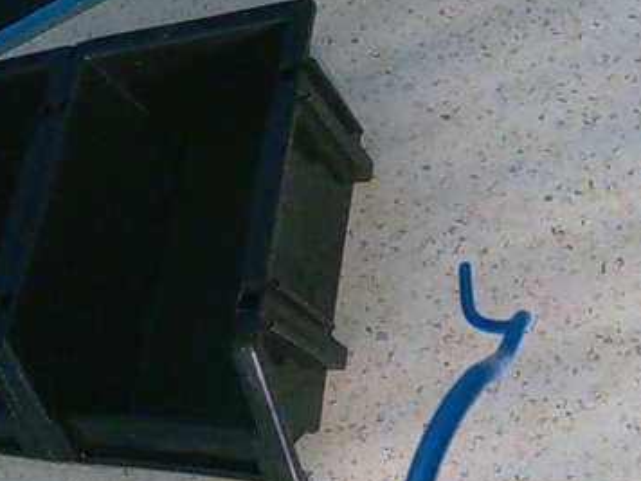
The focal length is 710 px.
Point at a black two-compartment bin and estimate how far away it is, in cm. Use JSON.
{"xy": [89, 251], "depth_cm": 30.9}
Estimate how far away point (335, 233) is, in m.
0.31
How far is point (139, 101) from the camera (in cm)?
33.0
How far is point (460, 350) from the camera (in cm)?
28.8
